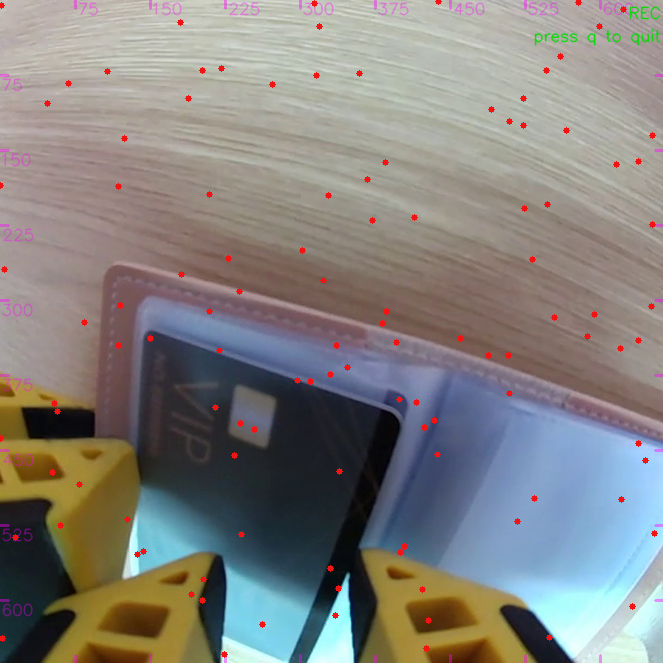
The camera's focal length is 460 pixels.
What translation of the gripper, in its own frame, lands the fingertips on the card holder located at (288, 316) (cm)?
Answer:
0.1 to the left, then 4.7 up, then 2.7 forward
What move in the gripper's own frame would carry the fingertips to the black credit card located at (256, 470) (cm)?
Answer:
0.7 to the left, then 1.8 up, then 1.3 forward
